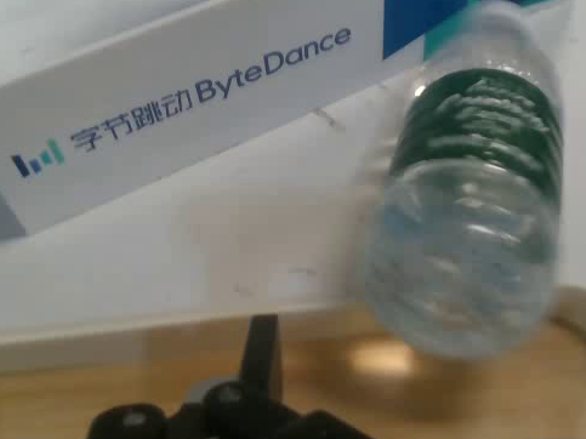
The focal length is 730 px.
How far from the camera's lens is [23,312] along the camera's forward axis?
11.99 inches

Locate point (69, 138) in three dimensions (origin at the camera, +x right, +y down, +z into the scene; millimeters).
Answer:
(-90, -33, 297)

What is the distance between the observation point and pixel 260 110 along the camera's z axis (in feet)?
1.117

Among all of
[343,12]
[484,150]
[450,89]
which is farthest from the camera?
[343,12]

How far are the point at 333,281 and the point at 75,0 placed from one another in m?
0.232

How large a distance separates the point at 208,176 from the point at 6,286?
0.098 metres

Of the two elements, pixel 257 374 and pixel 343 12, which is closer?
pixel 257 374

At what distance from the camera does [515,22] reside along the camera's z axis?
0.367 metres

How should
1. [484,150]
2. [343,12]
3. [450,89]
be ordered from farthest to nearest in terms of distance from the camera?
[343,12] > [450,89] > [484,150]

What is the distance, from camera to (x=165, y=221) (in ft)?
1.074

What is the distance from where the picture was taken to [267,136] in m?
0.353

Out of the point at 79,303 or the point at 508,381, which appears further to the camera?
the point at 79,303

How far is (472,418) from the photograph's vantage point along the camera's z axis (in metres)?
0.265

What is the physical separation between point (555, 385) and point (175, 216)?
0.171 metres

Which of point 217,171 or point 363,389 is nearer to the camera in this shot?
point 363,389

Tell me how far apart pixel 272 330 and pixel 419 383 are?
0.124m

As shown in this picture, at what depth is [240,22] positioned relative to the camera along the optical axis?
0.975ft

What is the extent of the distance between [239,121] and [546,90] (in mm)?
135

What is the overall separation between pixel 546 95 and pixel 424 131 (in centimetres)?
5.8

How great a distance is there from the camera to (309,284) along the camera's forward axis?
0.997ft

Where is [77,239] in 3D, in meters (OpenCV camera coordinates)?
(-0.094, 0.009, 0.325)

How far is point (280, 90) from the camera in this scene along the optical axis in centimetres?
33.7

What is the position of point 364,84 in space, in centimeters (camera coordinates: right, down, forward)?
(3.6, -6.8, 36.4)
